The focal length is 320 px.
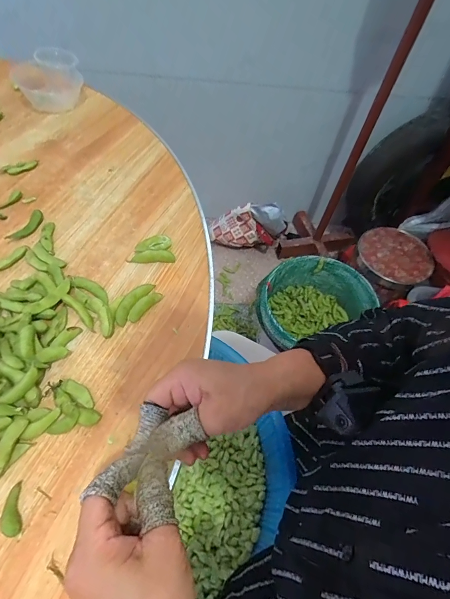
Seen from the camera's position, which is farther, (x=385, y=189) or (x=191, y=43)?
(x=385, y=189)

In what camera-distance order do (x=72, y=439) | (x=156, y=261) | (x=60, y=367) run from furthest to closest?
(x=156, y=261) → (x=60, y=367) → (x=72, y=439)

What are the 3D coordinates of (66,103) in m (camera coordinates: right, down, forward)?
(-0.290, -0.358, 0.583)

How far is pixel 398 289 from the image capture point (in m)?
1.028

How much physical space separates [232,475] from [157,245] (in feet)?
1.132

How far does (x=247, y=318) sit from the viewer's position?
1.237 meters

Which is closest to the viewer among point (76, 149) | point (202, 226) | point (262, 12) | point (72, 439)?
point (72, 439)

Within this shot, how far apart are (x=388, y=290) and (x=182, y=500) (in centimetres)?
89.3

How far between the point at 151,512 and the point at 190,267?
0.258 meters

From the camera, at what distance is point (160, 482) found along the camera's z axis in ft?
0.711

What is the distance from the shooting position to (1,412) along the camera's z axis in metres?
0.270

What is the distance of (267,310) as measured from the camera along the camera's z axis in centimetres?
82.0

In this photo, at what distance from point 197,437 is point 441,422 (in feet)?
0.525

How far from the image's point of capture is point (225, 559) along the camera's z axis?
1.337ft

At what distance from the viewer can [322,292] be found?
1018mm

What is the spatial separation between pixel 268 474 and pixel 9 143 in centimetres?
64.3

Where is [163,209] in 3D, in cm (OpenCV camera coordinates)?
(-8.6, -12.6, 44.5)

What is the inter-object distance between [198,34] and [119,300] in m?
1.093

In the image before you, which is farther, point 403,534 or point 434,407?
point 434,407

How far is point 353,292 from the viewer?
3.059 ft

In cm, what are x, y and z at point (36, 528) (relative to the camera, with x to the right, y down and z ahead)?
(-14.6, 17.7, 24.6)

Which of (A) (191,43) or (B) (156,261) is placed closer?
(B) (156,261)

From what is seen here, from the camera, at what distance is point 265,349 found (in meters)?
0.606
